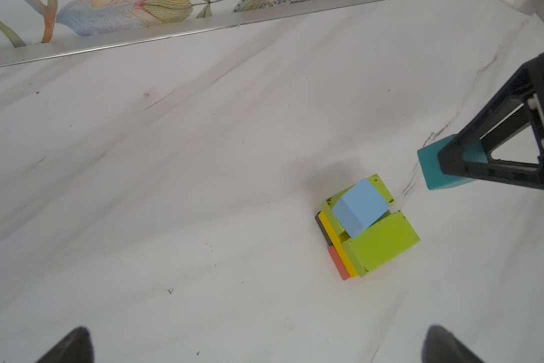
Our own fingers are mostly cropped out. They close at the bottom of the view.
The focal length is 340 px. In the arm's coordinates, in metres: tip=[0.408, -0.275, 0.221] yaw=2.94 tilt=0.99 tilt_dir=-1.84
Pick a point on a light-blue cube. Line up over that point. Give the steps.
Light-blue cube: pixel (359, 208)
Where the gripper would land: (229, 359)
Offset right in the picture ≈ 0.095 m
Offset up in the picture ≈ 0.095 m
Picture right, in the arm's axes = (cos(yaw), sin(yaw)) = (cos(2.94), sin(2.94)) = (-0.980, 0.200)
Picture up, in the arm's axes = (-sin(yaw), cos(yaw)) = (-0.200, -0.980)
Move = offset right * picture right + offset up * picture up = 0.095 * (-0.980, 0.200) + 0.095 * (-0.200, -0.980) = (-0.112, -0.074) m
Target = tip + move = (0.408, -0.275) + (-0.112, -0.074) = (0.296, -0.349) m
Length of the move = sqrt((-0.112)^2 + (-0.074)^2) = 0.134 m
Lined up to begin with (within 0.02 m)? 0.134 >= 0.02, so no
